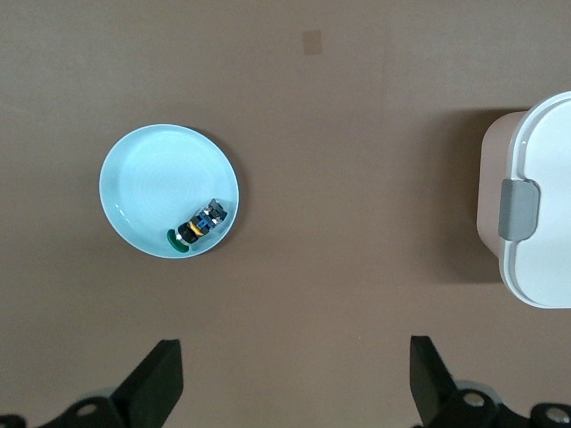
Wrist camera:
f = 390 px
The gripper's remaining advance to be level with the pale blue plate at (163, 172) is 14.6 inches.
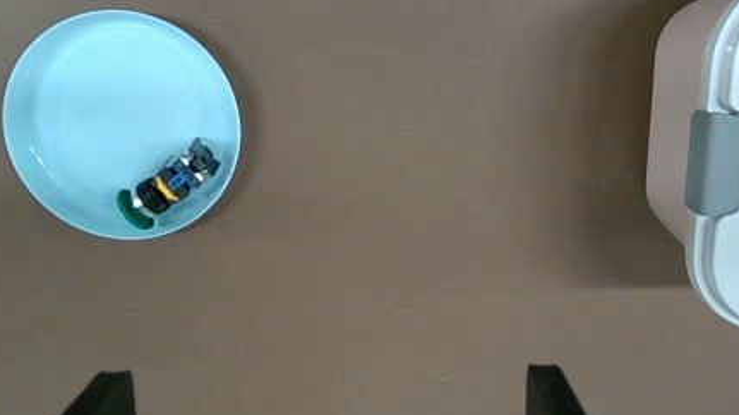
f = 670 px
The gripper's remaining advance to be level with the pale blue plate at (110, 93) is 14.7 inches.
